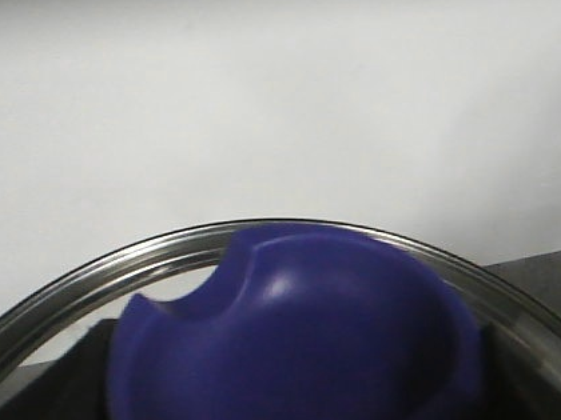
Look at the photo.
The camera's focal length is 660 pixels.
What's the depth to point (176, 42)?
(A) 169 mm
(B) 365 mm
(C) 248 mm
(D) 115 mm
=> (B)
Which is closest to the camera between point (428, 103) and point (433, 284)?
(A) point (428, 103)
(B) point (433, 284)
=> (B)
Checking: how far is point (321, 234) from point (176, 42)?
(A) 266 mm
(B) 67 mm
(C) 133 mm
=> (A)
